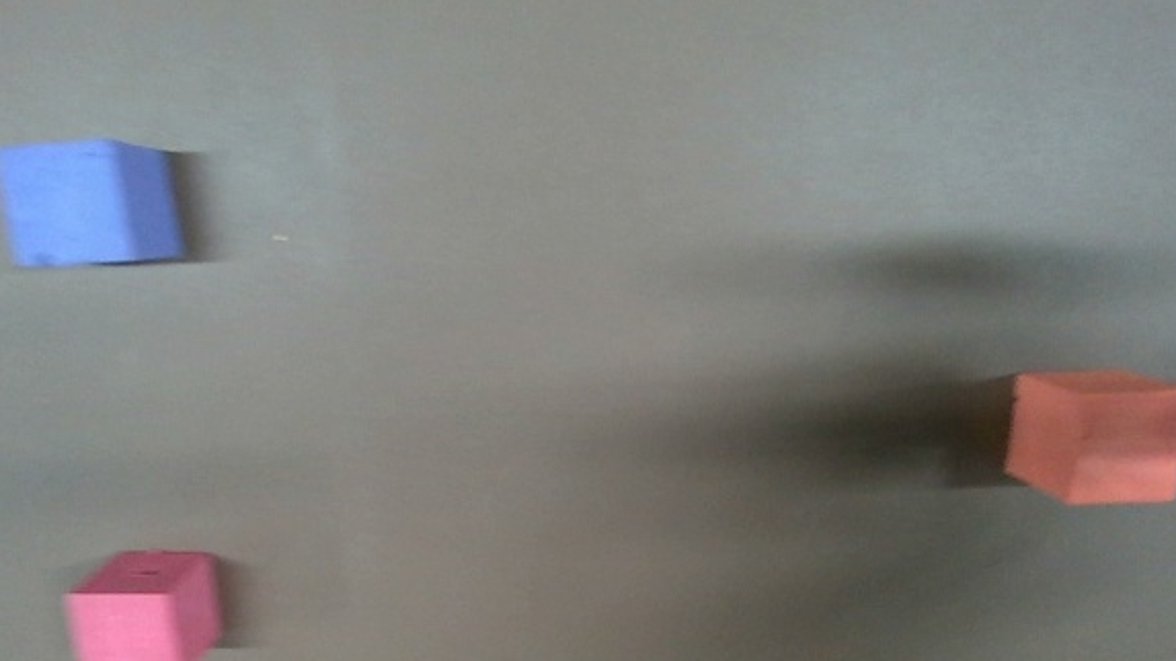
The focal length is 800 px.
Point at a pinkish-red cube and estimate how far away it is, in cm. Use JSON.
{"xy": [144, 614], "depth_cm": 46.0}
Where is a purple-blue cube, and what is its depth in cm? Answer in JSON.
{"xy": [81, 200], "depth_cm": 39.6}
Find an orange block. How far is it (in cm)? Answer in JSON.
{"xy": [1092, 434], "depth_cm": 42.1}
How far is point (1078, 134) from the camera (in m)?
0.44
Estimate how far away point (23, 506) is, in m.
0.50
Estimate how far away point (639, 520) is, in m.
0.50
